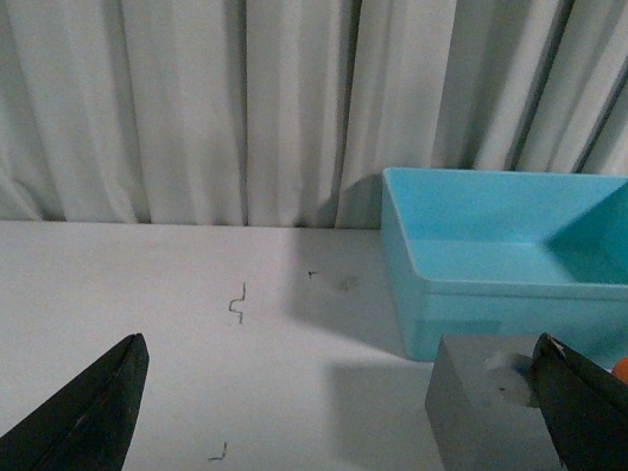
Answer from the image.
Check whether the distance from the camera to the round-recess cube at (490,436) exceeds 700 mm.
Nope.
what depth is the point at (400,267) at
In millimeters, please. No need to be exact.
471 mm.
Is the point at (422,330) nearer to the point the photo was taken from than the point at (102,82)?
Yep.
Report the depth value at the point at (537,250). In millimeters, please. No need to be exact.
632 mm.
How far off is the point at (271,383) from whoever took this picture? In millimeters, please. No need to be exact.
419 mm.
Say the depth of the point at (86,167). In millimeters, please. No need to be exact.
584 mm.
